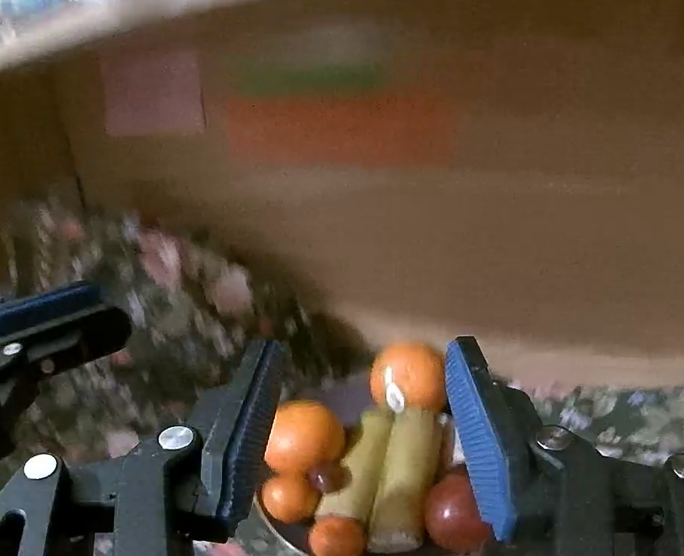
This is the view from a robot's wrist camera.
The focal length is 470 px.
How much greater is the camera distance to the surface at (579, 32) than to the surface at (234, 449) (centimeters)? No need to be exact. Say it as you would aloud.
Nineteen centimetres
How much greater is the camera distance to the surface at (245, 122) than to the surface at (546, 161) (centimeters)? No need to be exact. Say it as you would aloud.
Eight centimetres
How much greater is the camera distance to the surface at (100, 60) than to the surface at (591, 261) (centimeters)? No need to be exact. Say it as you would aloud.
Nine centimetres
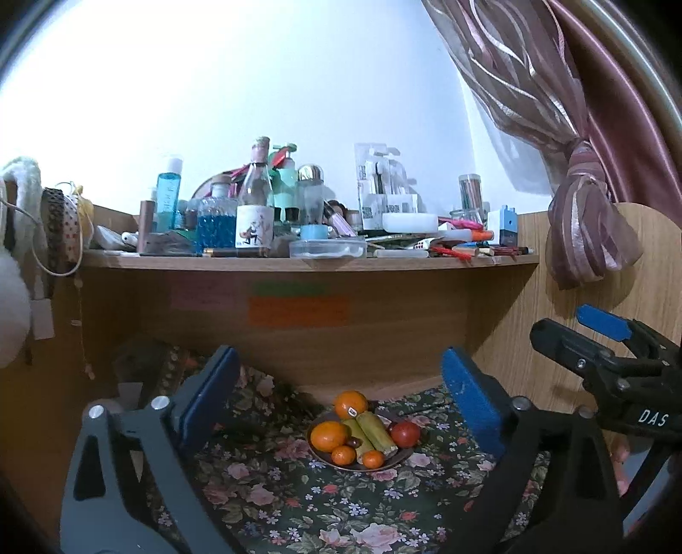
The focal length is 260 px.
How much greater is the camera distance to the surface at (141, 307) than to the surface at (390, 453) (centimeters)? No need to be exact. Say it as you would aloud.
Nine centimetres
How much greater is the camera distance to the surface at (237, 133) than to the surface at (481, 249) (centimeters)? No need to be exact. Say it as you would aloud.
Nine centimetres
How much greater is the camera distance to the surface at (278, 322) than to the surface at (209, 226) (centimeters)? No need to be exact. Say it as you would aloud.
Twenty centimetres
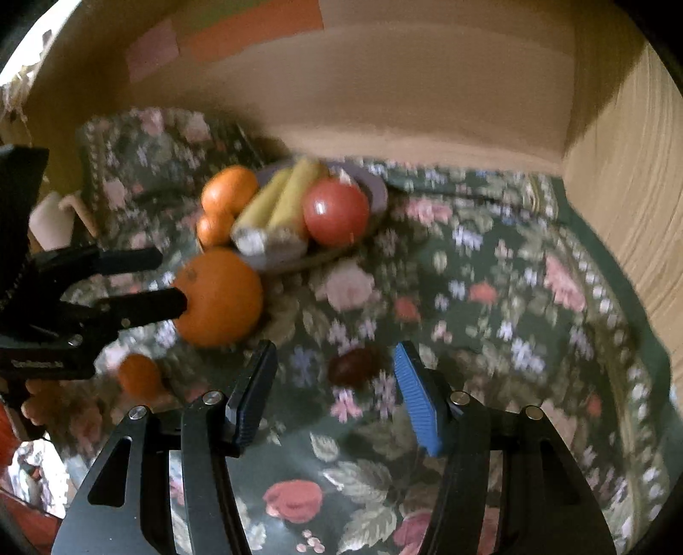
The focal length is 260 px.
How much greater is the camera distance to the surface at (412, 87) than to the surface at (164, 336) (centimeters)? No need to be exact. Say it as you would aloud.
Six centimetres
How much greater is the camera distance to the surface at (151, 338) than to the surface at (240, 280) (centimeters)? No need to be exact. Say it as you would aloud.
Three centimetres
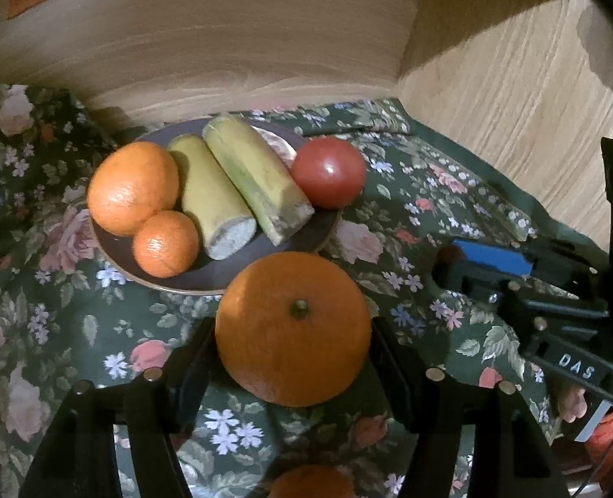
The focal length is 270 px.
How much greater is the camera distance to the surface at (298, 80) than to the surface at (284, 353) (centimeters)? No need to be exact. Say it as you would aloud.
Twenty-one centimetres
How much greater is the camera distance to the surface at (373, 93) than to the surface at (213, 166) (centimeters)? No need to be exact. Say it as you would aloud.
Twenty centimetres
